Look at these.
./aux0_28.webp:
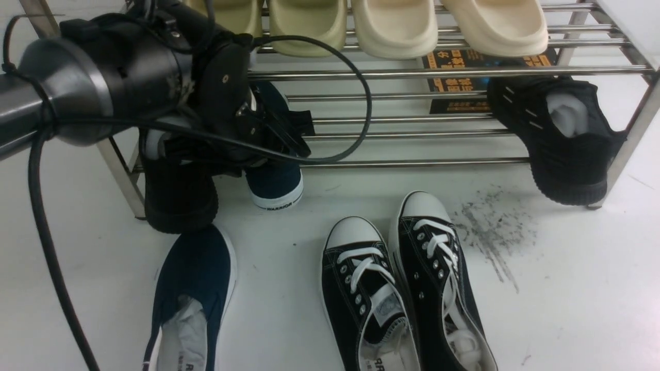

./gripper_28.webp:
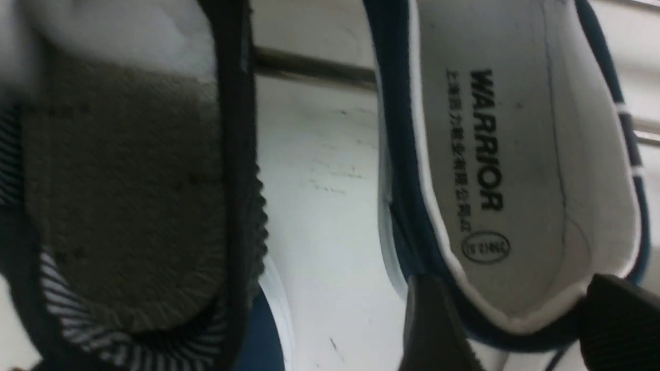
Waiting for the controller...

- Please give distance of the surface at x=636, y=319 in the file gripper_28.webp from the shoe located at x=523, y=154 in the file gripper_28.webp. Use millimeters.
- 78 mm.
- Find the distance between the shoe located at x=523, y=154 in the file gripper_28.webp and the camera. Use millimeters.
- 166 mm.
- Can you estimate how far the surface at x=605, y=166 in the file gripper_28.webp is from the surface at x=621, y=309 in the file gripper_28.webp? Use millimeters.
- 53 mm.
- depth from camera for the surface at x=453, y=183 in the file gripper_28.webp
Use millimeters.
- 166 mm.
